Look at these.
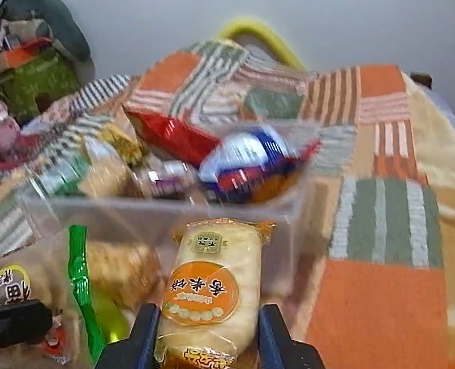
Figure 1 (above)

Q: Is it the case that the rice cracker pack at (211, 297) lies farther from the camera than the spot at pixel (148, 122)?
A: Nope.
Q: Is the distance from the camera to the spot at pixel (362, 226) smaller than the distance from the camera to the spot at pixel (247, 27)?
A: Yep.
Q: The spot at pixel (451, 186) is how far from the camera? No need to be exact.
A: Roughly 44 centimetres.
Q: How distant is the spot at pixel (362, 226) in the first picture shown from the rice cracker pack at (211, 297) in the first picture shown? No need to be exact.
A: Roughly 22 centimetres.
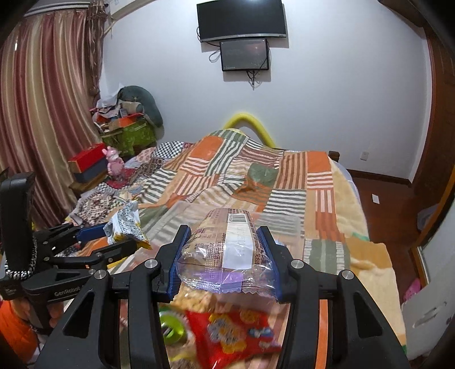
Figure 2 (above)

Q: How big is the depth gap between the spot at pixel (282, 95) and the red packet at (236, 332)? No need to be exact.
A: Roughly 113 centimetres.
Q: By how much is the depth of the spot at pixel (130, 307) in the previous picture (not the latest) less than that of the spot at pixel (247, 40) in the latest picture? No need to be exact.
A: 78 centimetres.
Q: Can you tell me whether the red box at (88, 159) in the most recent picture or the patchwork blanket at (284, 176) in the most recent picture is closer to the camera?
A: The patchwork blanket.
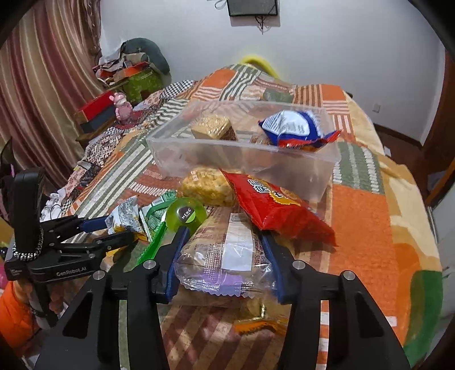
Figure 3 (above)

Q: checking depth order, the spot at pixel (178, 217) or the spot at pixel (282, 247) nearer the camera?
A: The spot at pixel (282, 247).
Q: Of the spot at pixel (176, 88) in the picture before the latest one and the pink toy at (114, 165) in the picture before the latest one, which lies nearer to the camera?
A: The pink toy at (114, 165) in the picture before the latest one.
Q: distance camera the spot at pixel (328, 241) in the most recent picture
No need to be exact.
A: Roughly 14 centimetres.
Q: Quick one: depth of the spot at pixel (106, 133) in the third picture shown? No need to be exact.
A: Roughly 81 centimetres.
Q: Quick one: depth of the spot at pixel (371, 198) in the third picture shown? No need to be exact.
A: Roughly 19 centimetres.
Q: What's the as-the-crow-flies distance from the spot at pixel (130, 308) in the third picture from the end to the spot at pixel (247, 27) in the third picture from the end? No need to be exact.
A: Roughly 155 centimetres.
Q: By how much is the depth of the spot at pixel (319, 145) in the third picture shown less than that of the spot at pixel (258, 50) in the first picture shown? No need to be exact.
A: 143 centimetres.
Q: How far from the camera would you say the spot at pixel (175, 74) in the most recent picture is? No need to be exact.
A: Roughly 150 centimetres.
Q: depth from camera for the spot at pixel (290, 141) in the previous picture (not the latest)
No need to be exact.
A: Roughly 152 centimetres.
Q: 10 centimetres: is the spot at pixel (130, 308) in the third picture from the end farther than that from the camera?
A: Yep.
